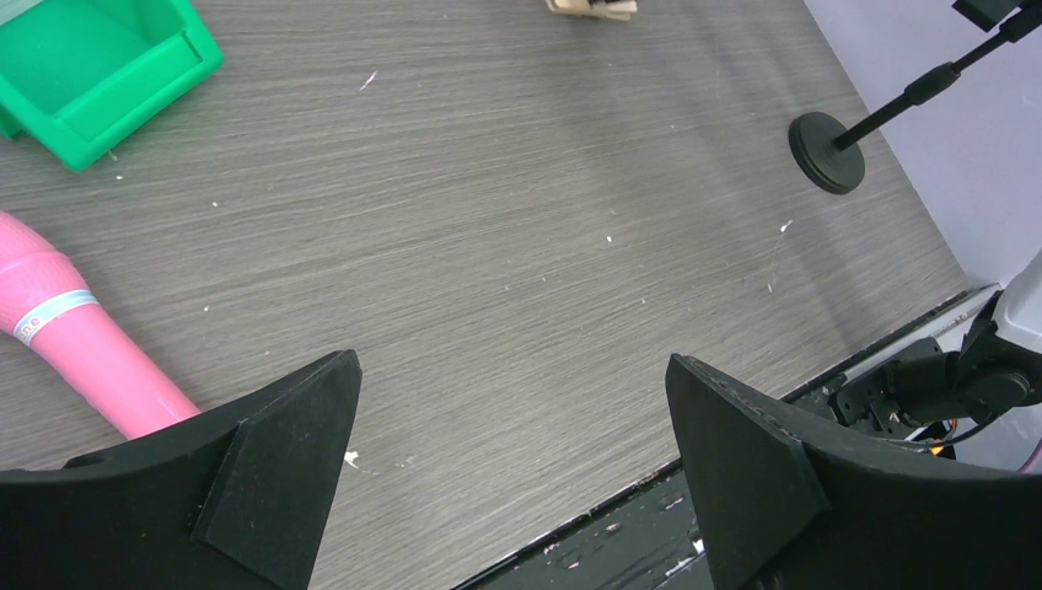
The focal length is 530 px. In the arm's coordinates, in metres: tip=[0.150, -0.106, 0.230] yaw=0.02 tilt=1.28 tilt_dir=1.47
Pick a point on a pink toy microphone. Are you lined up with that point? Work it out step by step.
Pink toy microphone: pixel (55, 318)
Going straight down, the gripper lands at: (384, 447)
Error right in the picture ≈ -0.174 m
Error up in the picture ≈ 0.050 m
Picture right, in the arm's axes = (cos(yaw), sin(yaw)) = (cos(0.02), sin(0.02)) = (1.000, 0.020)
Picture up, in the arm's axes = (-sin(yaw), cos(yaw)) = (-0.020, 1.000)
Move = error right × picture right + error up × picture up = -0.174 × (1.000, 0.020) + 0.050 × (-0.020, 1.000) = (-0.175, 0.047) m
Goal = tip + move = (0.150, -0.106) + (-0.175, 0.047) = (-0.025, -0.059) m
Distance to move = √((-0.175)² + 0.047²) = 0.181 m
Lined up (within 0.02 m)? 0.181 ≥ 0.02, so no
